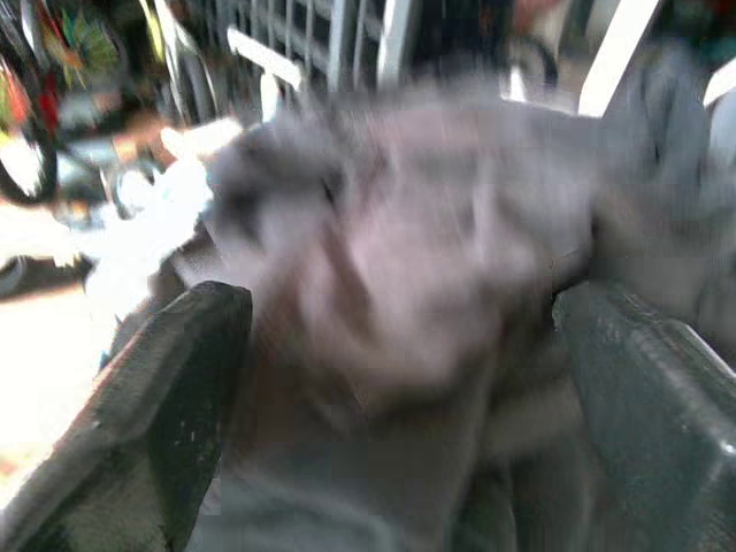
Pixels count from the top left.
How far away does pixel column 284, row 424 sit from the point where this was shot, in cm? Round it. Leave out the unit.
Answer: 9
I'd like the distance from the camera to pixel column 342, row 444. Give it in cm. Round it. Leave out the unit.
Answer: 9
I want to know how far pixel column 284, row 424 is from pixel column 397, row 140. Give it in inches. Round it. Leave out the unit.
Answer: 3
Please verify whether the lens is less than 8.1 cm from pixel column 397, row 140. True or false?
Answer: false
